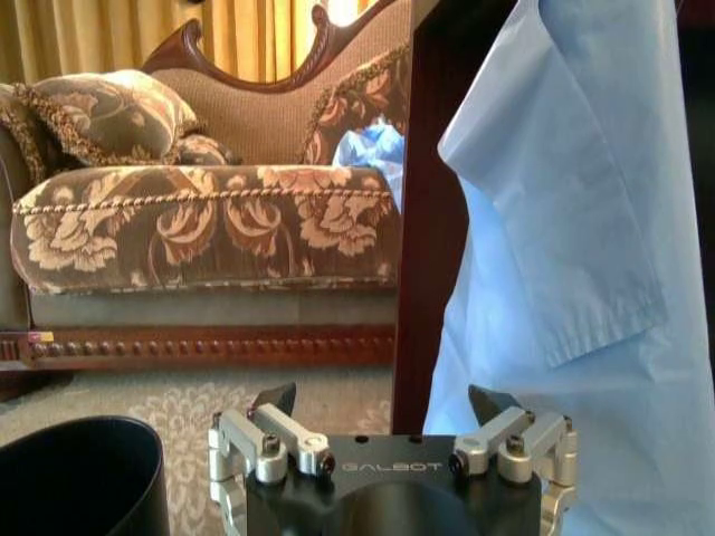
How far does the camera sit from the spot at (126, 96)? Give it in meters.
Roughly 1.02 meters from the viewpoint.

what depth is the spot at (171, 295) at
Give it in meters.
Its depth is about 0.93 meters.

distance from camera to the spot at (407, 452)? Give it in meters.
Approximately 0.14 meters.

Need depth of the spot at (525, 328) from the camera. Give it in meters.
Approximately 0.20 meters.

